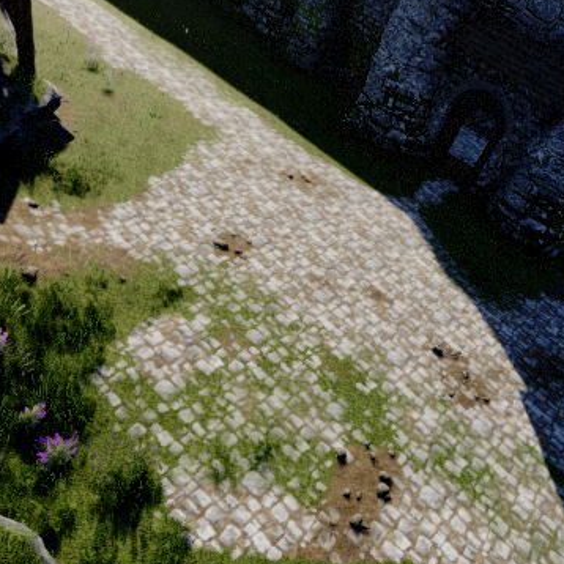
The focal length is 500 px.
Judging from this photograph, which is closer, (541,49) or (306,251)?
(306,251)

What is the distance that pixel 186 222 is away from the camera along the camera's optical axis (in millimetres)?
15370

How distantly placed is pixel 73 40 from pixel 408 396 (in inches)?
806

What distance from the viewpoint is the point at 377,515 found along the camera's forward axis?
9.88 meters

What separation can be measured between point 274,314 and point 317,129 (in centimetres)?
1287

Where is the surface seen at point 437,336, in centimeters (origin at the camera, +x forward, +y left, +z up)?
(1465, -461, -165)

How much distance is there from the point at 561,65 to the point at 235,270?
48.7 feet

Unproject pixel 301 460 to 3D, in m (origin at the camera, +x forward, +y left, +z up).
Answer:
(10.39, -0.43, -3.81)

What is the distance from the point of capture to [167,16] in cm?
2885

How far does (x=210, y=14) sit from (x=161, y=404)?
89.8 ft

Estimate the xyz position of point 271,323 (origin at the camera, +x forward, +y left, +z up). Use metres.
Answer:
(13.20, 0.25, -1.14)

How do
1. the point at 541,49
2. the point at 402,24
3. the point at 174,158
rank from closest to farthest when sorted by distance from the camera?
the point at 174,158 < the point at 541,49 < the point at 402,24

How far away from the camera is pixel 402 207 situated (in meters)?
20.4

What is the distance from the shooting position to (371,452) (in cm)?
1091

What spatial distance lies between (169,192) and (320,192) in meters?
5.66

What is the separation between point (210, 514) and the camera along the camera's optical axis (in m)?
9.06

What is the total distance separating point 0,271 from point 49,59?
42.5 ft

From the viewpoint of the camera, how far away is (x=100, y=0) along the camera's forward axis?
1080 inches

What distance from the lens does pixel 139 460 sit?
362 inches

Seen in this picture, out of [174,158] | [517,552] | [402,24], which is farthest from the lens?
[402,24]

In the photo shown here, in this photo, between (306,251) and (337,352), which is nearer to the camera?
(337,352)

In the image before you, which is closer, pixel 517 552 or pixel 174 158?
pixel 517 552

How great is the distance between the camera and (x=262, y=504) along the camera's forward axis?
31.0ft
